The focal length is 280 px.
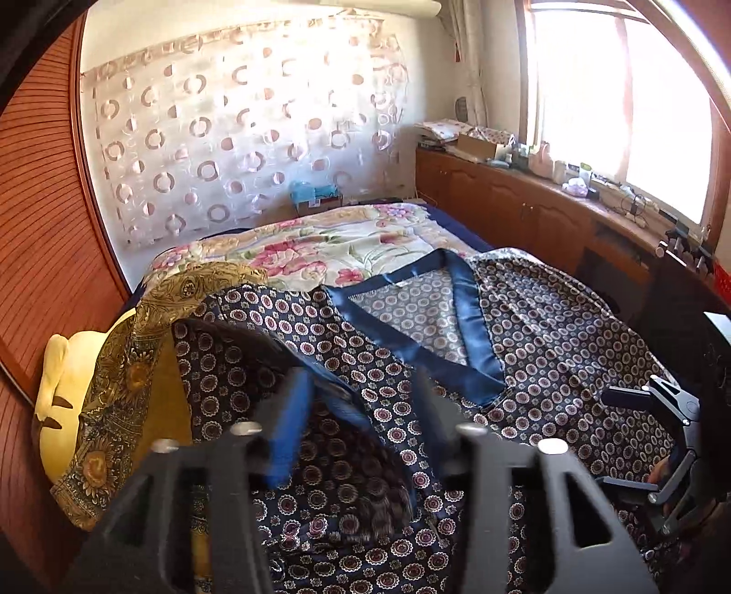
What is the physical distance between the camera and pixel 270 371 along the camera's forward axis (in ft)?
0.656

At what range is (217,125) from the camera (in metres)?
1.305

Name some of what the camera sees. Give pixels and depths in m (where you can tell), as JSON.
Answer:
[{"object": "low wooden cabinet", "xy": [525, 201], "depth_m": 1.230}, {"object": "yellow plush toy", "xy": [68, 402]}, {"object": "flowered bedspread", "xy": [343, 241], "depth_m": 1.080}, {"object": "sleeve", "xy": [228, 365], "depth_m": 0.194}, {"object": "golden patterned cloth", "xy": [136, 365], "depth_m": 0.200}]

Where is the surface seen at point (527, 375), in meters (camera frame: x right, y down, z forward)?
(0.183, 0.073, 0.260)

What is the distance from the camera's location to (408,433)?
0.725 feet

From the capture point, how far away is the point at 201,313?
0.219m

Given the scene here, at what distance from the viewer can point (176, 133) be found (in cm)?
120.9

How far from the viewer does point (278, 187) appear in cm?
171.8

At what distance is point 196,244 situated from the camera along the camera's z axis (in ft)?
3.504

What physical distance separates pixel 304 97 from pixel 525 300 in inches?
70.58

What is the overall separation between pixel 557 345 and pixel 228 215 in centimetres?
189.4

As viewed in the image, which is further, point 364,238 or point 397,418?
point 364,238

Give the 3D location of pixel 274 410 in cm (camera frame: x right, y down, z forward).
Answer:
(-2.8, 3.4, 8.6)

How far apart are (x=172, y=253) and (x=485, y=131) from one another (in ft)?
6.465

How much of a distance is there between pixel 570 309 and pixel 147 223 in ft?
6.940

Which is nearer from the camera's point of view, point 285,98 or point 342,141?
point 285,98

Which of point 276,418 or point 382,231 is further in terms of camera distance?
point 382,231

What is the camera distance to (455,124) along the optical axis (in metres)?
1.671
